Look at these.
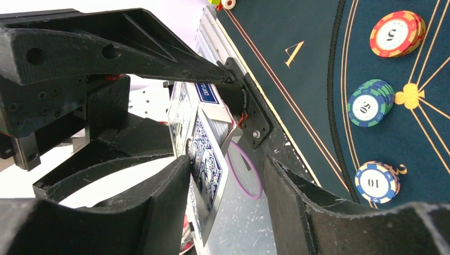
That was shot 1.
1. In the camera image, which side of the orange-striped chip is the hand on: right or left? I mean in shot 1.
left
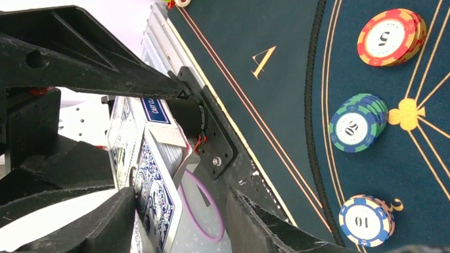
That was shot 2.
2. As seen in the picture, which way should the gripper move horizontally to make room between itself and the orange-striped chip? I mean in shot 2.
left
